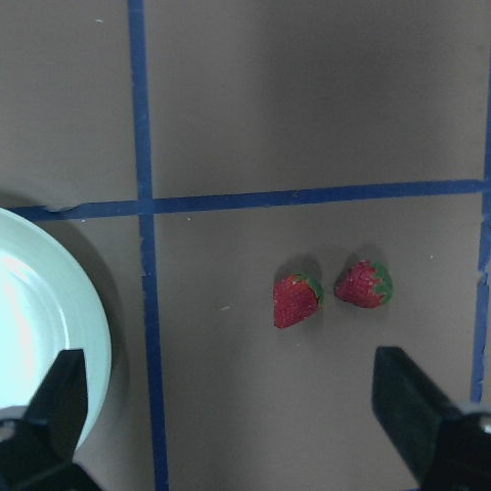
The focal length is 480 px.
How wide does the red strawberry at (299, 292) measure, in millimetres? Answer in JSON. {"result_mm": 33}
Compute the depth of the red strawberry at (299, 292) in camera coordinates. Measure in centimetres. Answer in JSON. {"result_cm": 31.0}
